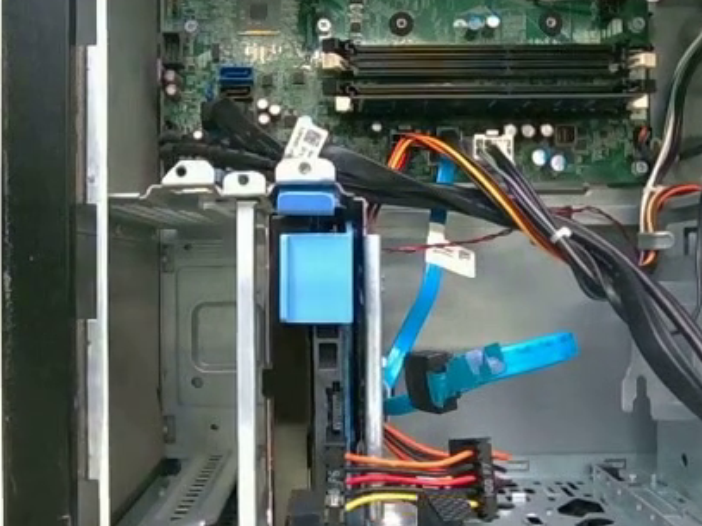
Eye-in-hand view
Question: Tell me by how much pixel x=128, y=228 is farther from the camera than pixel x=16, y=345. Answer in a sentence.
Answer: Measured from the camera, pixel x=128, y=228 sits behind pixel x=16, y=345 by 108mm.

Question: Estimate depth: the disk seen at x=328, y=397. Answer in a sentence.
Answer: The disk seen at x=328, y=397 is at a depth of 205mm.

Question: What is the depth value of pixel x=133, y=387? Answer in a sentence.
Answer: In this image, the depth of pixel x=133, y=387 is roughly 289mm.

